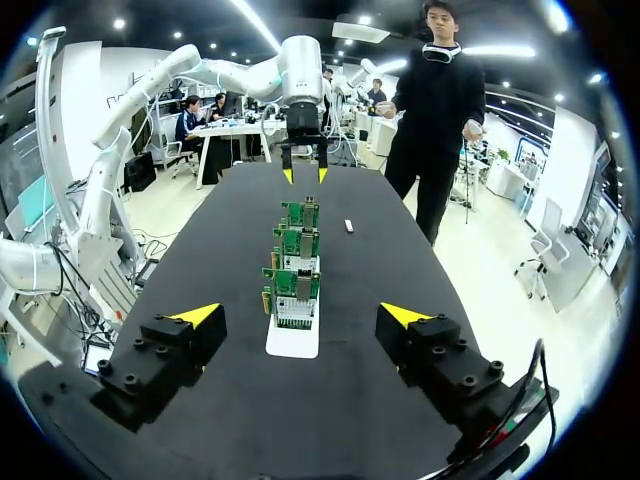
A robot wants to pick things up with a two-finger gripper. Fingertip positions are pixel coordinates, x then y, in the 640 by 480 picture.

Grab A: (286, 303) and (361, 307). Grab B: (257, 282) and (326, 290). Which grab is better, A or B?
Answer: B

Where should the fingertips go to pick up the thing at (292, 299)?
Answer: [[260, 282], [324, 291]]

